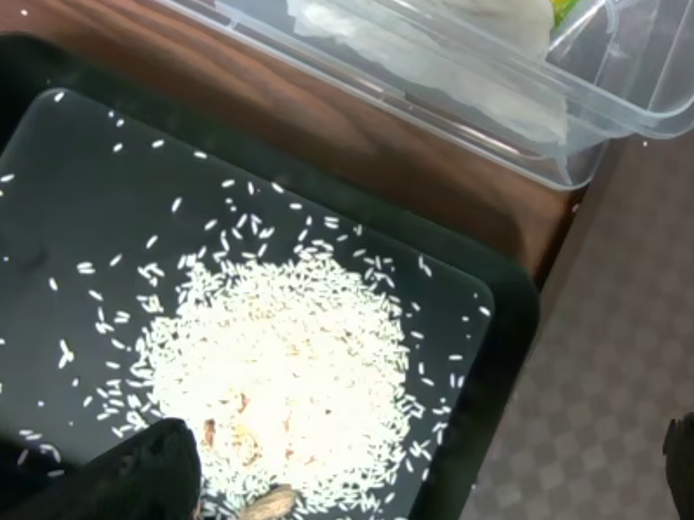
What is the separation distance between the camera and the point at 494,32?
0.870 feet

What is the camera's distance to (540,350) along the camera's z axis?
289mm

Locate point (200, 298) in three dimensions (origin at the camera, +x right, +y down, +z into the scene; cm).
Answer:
(-6.9, 1.8, 28.7)

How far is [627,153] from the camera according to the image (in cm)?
29.7

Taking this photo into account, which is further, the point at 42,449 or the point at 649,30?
the point at 42,449

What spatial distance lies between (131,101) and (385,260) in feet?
0.467

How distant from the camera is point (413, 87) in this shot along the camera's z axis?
286 millimetres

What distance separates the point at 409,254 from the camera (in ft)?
0.957

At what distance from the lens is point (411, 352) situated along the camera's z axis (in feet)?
0.947

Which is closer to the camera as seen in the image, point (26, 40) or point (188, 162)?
point (26, 40)

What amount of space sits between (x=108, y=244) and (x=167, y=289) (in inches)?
1.38

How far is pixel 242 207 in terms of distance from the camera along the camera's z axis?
0.291 meters

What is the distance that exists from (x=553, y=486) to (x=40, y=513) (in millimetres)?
274

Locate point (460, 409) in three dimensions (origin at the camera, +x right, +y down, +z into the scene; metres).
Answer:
(0.058, 0.077, 0.286)

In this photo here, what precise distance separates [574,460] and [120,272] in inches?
9.78

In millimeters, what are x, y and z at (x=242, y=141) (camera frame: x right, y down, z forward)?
(-48, -56, 274)

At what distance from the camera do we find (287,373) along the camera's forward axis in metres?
0.286

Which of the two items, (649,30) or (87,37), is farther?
(87,37)

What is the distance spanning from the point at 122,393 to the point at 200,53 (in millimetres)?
171

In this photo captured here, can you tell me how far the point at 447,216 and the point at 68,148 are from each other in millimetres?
189

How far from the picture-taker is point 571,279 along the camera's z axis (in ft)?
0.959
